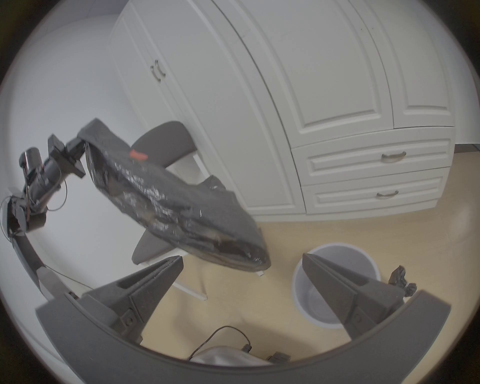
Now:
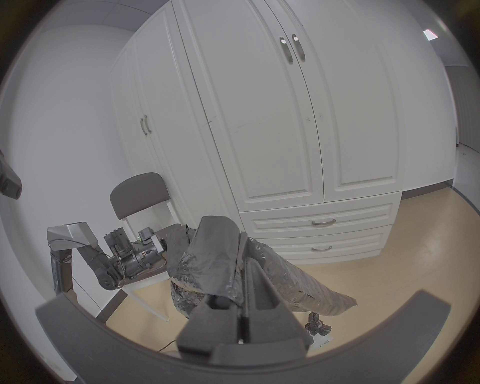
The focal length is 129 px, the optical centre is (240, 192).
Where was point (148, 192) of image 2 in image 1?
[170, 145]
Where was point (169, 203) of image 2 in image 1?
[195, 155]
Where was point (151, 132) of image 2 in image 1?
[166, 76]
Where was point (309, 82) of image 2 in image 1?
out of view
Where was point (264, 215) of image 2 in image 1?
[325, 149]
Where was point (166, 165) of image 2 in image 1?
[188, 109]
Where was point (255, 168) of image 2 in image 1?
[311, 83]
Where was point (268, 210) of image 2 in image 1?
[330, 141]
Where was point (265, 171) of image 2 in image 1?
[324, 86]
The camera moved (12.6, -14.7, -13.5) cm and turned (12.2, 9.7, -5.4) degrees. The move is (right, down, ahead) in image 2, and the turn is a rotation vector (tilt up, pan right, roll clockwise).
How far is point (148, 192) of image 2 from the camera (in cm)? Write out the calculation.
Match in image 1: (170, 145)
Lens distortion: too large to triangulate
Depth by eye ≈ 66.5 cm
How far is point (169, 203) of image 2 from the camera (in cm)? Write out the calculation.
Match in image 1: (195, 155)
Lens distortion: too large to triangulate
Depth by eye ≈ 74.3 cm
